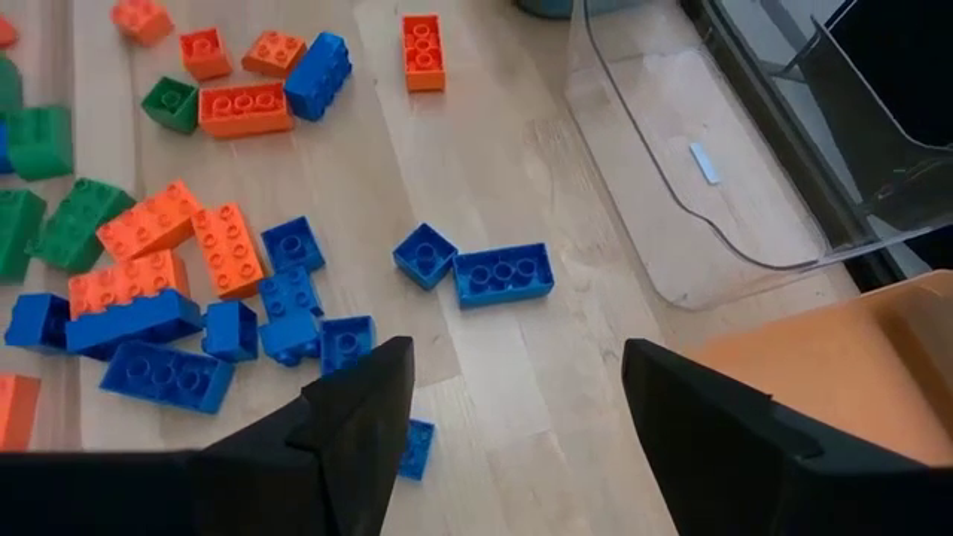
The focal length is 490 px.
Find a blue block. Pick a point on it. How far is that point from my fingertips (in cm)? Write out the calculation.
Where the fingertips would meet: at (526, 353), depth ~ 10.9 cm
Blue block: at (160, 374), depth ~ 29.2 cm
Forward = object depth - fingertip depth = 29.2 - 10.9 = 18.3 cm
Right of the fingertips ~ -20.4 cm
Down from the fingertips ~ 4.4 cm
Total distance = sqrt(forward**2 + right**2 + down**2) = sqrt(18.3**2 + (-20.4)**2 + 4.4**2) = 27.8 cm
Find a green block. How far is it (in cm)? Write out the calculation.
Location: (170, 103)
Opposite edges: (147, 96), (196, 112)
Apparent size = sqrt((196 - 147)**2 + (112 - 96)**2) = 52 px
Physical size ~ 3.9 cm
Depth = focal length * physical size / apparent size = 490 * 3.9 / 52 = 36.8 cm
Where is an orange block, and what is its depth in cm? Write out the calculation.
Location: (227, 243)
Opposite edges: (206, 259), (254, 243)
Apparent size = sqrt((254 - 206)**2 + (259 - 243)**2) = 51 px
Physical size ~ 3.2 cm
Depth = focal length * physical size / apparent size = 490 * 3.2 / 51 = 30.7 cm
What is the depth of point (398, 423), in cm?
9.1
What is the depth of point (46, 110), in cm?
35.6
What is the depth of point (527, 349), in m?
0.328
